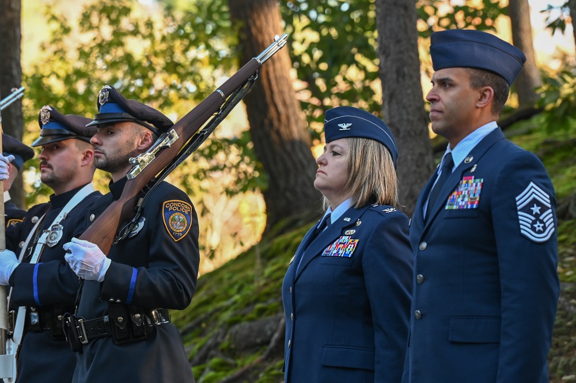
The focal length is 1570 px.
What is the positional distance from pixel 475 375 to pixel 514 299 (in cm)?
33

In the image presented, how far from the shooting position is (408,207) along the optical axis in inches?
494

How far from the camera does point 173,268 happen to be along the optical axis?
750 centimetres

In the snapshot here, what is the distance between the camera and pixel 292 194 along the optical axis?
1922cm

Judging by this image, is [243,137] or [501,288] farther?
[243,137]

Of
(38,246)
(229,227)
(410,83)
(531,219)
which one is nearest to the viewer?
(531,219)

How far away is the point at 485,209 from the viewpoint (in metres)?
5.47

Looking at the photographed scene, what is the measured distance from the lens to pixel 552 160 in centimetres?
1667

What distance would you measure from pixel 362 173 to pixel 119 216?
3.90ft

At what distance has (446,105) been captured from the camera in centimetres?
581

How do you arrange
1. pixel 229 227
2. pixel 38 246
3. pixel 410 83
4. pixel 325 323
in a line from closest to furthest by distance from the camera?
pixel 325 323 < pixel 38 246 < pixel 410 83 < pixel 229 227

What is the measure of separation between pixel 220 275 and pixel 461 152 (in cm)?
1341

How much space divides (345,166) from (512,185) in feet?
6.61

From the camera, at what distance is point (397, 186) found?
7.45m

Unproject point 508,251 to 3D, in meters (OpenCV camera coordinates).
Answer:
(0.73, 0.20, 5.22)

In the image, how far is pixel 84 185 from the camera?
976 cm

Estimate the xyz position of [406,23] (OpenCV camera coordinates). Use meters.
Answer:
(0.98, -1.38, 12.95)

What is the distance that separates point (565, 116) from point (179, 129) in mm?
6738

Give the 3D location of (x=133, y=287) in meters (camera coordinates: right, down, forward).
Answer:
(-0.71, 0.44, 7.22)

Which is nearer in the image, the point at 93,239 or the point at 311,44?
the point at 93,239

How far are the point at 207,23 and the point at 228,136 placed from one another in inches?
79.1

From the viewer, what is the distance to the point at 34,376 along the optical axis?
8.62 meters

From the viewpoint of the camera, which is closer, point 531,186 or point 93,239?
point 531,186
